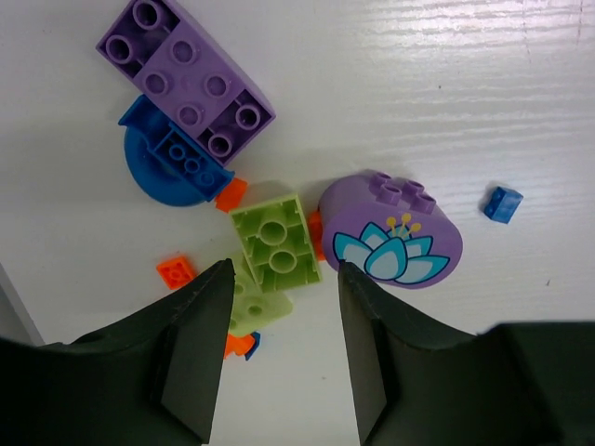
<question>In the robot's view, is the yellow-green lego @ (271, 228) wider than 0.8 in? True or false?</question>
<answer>True</answer>
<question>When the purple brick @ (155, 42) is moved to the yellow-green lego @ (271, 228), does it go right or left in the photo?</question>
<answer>Right</answer>
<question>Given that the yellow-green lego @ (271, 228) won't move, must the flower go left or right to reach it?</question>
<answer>Left</answer>
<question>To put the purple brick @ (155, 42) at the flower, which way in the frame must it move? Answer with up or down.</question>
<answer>Down</answer>
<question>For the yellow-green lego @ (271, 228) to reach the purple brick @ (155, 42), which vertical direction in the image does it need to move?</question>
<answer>Up</answer>
